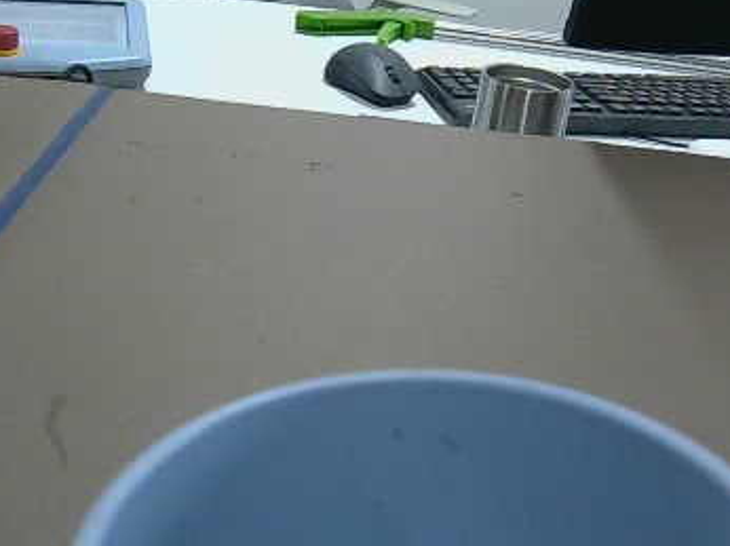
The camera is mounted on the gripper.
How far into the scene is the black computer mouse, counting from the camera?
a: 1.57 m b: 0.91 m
b
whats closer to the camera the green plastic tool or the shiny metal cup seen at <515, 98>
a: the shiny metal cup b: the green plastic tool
a
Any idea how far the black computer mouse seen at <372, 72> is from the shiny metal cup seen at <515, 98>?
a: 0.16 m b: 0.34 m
b
